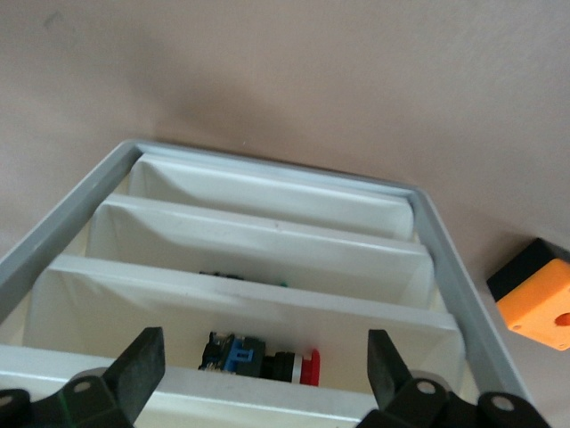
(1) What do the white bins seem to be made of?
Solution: They seem to be made of plastic.
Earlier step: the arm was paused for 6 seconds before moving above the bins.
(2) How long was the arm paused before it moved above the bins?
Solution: The arm was paused for 6 seconds.
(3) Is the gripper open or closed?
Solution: The gripper is open, with a wide gap between its two black fingers.
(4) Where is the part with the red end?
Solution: It is lying in one of the white compartments inside the grey frame.
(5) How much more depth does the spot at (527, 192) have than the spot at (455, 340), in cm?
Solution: 11.5 centimetres.
